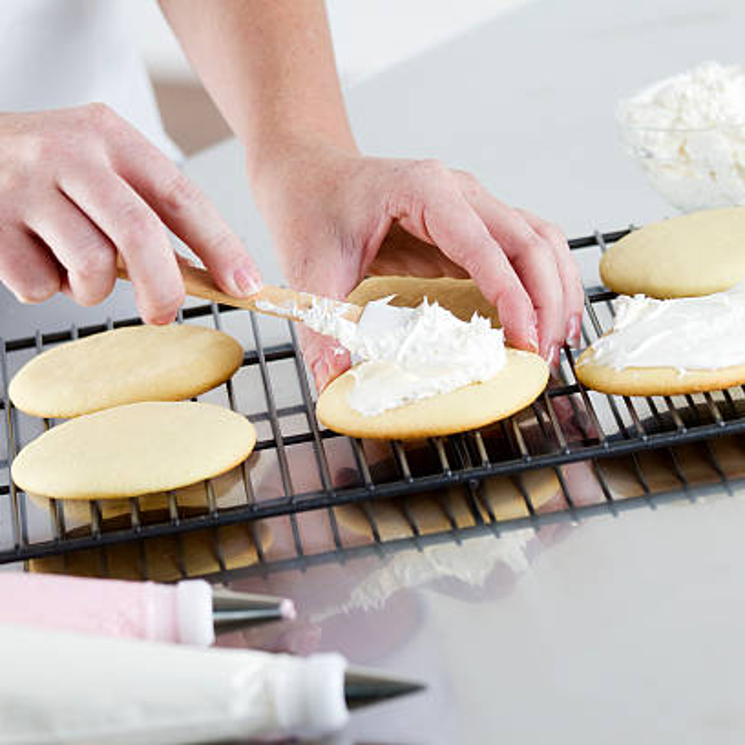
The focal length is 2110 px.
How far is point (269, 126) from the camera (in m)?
0.944
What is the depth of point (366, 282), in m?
0.866
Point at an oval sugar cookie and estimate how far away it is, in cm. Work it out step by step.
Location: (134, 451)
Edge pixels: (11, 470), (254, 431)
Span in the image = √((254 - 11)² + (470 - 431)²) = 246 px
Real span ≈ 8.8 cm
Distance = focal length · real span / span in the image = 2110 · 8.8 / 246 = 75.5 cm
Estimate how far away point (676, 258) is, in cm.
84.6
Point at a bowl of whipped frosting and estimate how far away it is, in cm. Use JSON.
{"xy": [742, 130], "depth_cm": 92.6}
